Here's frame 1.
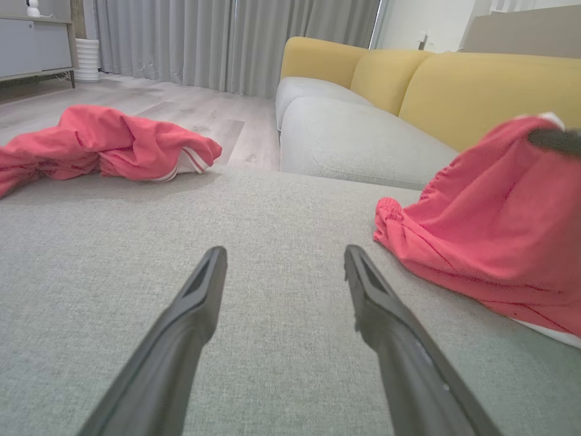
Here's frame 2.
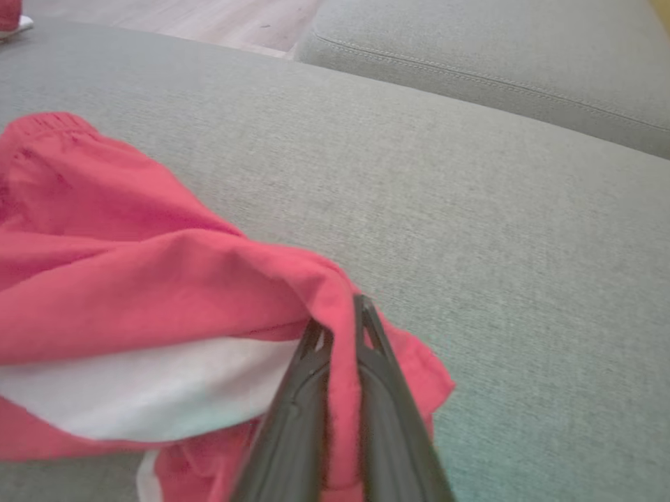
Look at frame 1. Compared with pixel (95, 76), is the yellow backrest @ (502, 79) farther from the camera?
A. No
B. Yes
A
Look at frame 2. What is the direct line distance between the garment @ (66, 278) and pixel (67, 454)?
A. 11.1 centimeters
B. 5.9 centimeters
B
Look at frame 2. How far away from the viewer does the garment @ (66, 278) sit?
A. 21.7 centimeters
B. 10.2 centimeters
B
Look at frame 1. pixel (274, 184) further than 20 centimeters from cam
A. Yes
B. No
A
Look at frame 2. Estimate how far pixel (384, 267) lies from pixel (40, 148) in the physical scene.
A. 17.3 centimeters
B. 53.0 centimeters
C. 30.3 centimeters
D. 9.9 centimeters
A
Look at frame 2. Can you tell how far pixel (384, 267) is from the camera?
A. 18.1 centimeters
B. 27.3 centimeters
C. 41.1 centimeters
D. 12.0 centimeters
A
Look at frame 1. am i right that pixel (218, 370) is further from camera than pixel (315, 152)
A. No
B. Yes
A
